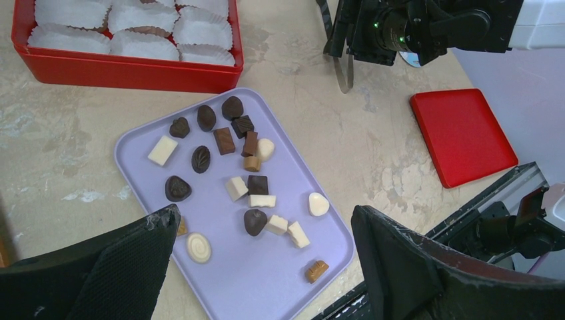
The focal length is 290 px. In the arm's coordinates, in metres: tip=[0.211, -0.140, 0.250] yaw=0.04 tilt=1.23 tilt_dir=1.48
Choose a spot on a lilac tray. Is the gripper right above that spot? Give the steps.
Lilac tray: at (250, 285)
Spot straight below the gripper: (211, 248)
Offset right in the image ≈ 0.053 m
Offset up in the image ≈ -0.042 m
Image right, in the arm's axes = (cos(yaw), sin(yaw)) = (cos(0.04), sin(0.04)) = (0.999, 0.040)
Image up, in the arm's axes = (-sin(yaw), cos(yaw)) = (-0.040, 0.999)
Move = offset right * image right + offset up * image up = 0.053 * (0.999, 0.040) + (-0.042) * (-0.040, 0.999) = (0.055, -0.040) m
Target = tip + move = (0.211, -0.140) + (0.055, -0.040) = (0.266, -0.180) m
Distance to move = sqrt(0.055^2 + (-0.040)^2) = 0.068 m
Lined up (within 0.02 m)? 0.068 >= 0.02, so no
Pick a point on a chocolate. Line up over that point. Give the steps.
Chocolate: at (254, 217)
Spot straight below the gripper: (211, 248)
Offset right in the image ≈ 0.048 m
Offset up in the image ≈ 0.039 m
Image right, in the arm's axes = (cos(yaw), sin(yaw)) = (cos(0.04), sin(0.04)) = (0.999, 0.040)
Image up, in the arm's axes = (-sin(yaw), cos(yaw)) = (-0.040, 0.999)
Move = offset right * image right + offset up * image up = 0.048 * (0.999, 0.040) + 0.039 * (-0.040, 0.999) = (0.046, 0.041) m
Target = tip + move = (0.211, -0.140) + (0.046, 0.041) = (0.257, -0.099) m
Distance to move = sqrt(0.046^2 + 0.041^2) = 0.062 m
Lined up before moving (within 0.02 m)? 0.062 >= 0.02, so no
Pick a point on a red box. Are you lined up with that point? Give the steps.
Red box: at (59, 67)
Spot straight below the gripper: (211, 248)
Offset right in the image ≈ -0.193 m
Offset up in the image ≈ 0.187 m
Image right, in the arm's axes = (cos(yaw), sin(yaw)) = (cos(0.04), sin(0.04)) = (0.999, 0.040)
Image up, in the arm's axes = (-sin(yaw), cos(yaw)) = (-0.040, 0.999)
Move = offset right * image right + offset up * image up = -0.193 * (0.999, 0.040) + 0.187 * (-0.040, 0.999) = (-0.200, 0.179) m
Target = tip + move = (0.211, -0.140) + (-0.200, 0.179) = (0.011, 0.039) m
Distance to move = sqrt((-0.200)^2 + 0.179^2) = 0.268 m
Lined up (within 0.02 m)? 0.268 >= 0.02, so no
